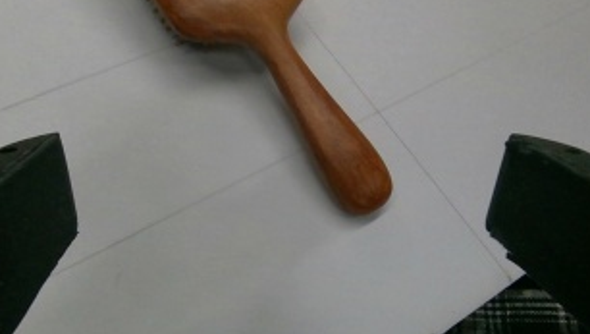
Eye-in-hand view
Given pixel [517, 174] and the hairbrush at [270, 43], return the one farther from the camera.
hairbrush at [270, 43]

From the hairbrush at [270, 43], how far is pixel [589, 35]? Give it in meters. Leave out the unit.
0.219

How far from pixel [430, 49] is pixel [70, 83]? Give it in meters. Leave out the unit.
0.208

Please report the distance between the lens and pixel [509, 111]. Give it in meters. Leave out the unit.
0.252

